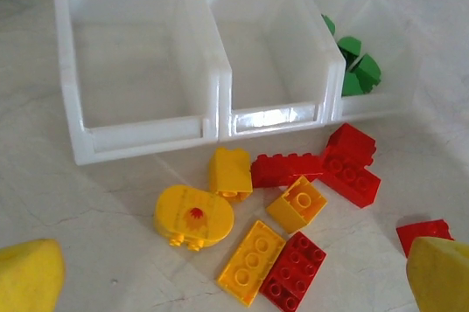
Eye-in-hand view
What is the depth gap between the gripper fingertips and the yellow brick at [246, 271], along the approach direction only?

13 cm

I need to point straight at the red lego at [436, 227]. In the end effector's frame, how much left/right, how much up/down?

right by 20 cm; down by 17 cm

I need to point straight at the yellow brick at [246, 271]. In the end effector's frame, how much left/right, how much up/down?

right by 1 cm; down by 16 cm

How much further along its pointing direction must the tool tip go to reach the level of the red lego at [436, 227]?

19 cm

